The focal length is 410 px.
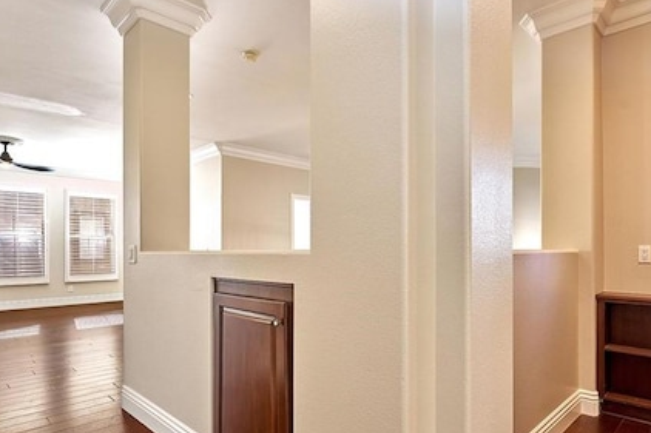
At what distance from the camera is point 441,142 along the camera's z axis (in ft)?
3.89

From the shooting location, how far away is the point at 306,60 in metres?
3.61

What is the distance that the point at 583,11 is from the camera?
253 centimetres

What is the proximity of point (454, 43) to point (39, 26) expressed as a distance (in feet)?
10.3

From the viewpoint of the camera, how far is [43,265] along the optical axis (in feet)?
26.2

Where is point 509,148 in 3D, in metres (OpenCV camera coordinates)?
(0.61, -0.22, 1.34)

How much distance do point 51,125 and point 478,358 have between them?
19.6 ft

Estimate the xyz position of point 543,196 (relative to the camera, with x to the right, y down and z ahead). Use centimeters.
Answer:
(148, -13, 268)

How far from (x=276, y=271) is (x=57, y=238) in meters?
8.23

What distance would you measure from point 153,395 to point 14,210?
7.11 meters

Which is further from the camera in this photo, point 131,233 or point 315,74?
point 131,233

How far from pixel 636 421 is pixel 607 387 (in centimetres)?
25

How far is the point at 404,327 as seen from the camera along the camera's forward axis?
113cm

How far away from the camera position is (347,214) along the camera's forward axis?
4.27 ft

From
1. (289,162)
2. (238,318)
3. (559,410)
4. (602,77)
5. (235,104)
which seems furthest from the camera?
(289,162)

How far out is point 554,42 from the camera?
2.72 meters

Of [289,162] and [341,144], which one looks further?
[289,162]

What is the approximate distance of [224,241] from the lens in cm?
650

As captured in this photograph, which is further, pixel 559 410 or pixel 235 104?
pixel 235 104

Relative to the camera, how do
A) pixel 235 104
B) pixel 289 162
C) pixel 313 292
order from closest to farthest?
pixel 313 292 < pixel 235 104 < pixel 289 162

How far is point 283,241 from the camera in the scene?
7.26m

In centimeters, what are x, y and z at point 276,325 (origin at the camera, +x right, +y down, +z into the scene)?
(-18, 42, 156)

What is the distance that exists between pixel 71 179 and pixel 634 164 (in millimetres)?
9072
